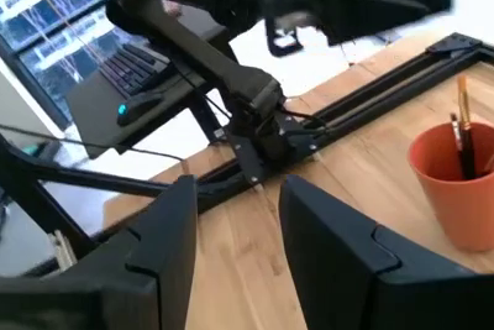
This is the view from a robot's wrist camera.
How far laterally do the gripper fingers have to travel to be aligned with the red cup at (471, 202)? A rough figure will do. Right: 0.23 metres
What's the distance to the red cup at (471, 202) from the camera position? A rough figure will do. Approx. 0.36 metres
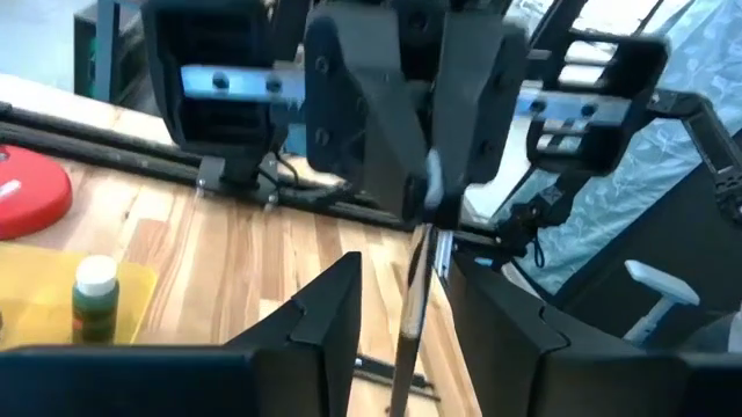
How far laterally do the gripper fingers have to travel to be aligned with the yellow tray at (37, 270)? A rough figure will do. Left: 0.33 metres
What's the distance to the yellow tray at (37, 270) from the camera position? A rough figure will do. Approx. 0.35 metres
